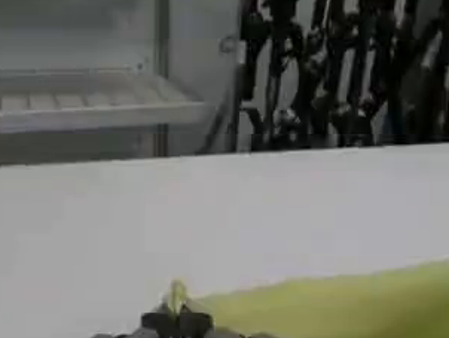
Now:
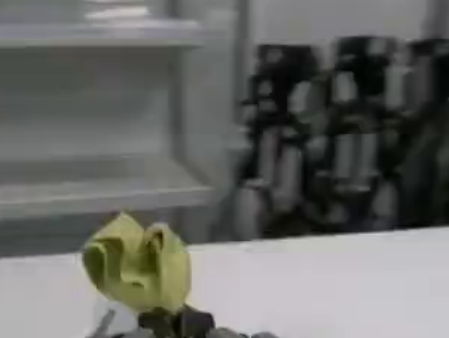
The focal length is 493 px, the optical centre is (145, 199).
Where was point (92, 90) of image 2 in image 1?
out of view
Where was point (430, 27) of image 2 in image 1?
out of view
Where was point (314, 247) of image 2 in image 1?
[343, 161]
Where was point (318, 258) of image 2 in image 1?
[351, 173]
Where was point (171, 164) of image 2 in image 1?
[156, 80]
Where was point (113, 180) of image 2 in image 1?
[92, 95]
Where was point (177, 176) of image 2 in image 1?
[164, 92]
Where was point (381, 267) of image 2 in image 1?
[426, 184]
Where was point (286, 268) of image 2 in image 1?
[315, 184]
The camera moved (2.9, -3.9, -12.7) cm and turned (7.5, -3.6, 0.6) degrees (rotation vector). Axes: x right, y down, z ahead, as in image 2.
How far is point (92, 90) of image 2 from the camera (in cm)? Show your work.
Match in image 1: out of view, so can't triangulate
Estimated depth ≈ 142.1 cm
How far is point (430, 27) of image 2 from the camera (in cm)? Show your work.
Match in image 1: out of view, so can't triangulate
Estimated depth ≈ 184.6 cm
